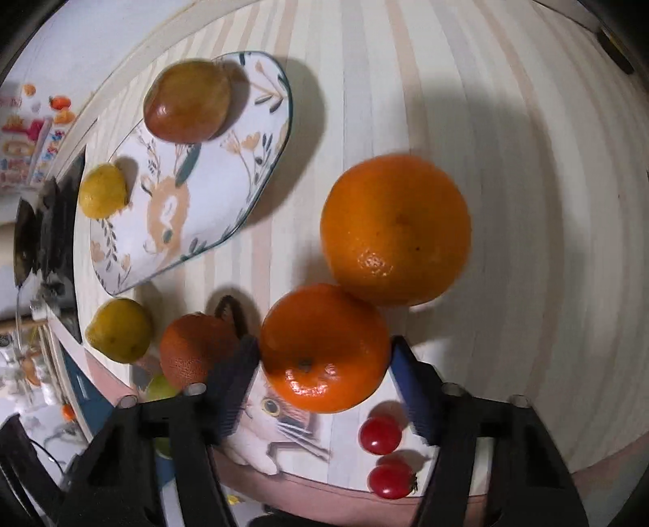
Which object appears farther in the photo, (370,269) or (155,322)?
(155,322)

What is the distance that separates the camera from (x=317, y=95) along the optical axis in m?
0.134

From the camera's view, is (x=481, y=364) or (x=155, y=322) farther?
(x=155, y=322)

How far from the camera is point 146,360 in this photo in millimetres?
212

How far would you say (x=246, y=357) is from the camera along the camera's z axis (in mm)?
96

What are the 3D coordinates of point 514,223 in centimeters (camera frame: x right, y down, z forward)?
(10.4, -2.8, 10.4)

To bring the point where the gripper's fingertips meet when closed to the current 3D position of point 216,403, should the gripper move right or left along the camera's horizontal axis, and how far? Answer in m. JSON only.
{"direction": "left", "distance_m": 0.035}

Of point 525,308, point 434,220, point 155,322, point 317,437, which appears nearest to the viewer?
point 434,220

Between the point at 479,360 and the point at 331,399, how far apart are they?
0.285 feet

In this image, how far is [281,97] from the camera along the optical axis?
0.115 metres

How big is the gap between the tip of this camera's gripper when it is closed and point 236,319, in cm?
6.9

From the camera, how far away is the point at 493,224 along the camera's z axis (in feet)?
0.357

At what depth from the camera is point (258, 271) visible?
0.154m

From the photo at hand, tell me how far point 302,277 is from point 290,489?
195 millimetres

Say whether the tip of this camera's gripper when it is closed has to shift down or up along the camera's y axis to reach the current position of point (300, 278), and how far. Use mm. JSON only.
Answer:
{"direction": "up", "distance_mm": 35}

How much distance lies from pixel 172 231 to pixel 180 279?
39 mm

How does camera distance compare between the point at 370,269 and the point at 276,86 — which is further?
the point at 276,86

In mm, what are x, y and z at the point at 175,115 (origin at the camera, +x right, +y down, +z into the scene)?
(-88, -96, 108)

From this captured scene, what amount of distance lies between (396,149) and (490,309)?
0.333 feet

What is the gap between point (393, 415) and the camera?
0.434ft

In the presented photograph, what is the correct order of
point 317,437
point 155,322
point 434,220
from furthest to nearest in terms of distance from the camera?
point 155,322 → point 317,437 → point 434,220

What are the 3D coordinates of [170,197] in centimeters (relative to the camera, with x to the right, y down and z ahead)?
(-12.4, -6.4, 17.0)

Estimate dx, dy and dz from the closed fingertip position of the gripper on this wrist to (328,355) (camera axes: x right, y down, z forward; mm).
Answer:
(1, -6, -36)

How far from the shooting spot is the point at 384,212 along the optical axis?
8.4 cm

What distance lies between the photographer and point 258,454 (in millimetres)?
170

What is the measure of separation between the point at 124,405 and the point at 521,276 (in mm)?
188

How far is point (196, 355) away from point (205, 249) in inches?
2.35
